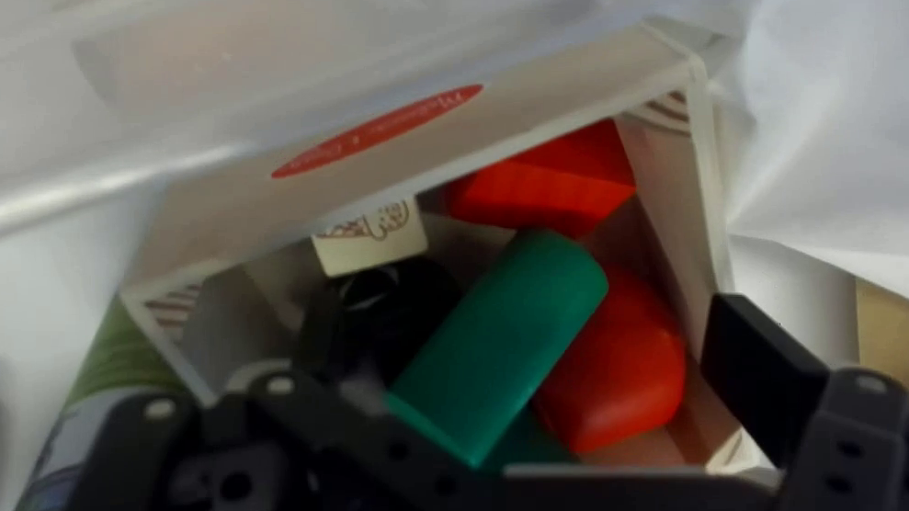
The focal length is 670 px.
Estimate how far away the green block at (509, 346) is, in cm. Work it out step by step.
Real span ≈ 2.8 cm
Edges: (456, 306), (547, 374)
Span in the image = √((547 - 456)² + (374 - 306)²) = 114 px
Depth = focal length × real span / span in the image = 670 × 2.8 / 114 = 16.5 cm
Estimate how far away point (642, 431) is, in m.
0.201
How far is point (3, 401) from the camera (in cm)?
23.4
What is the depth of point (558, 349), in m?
0.167
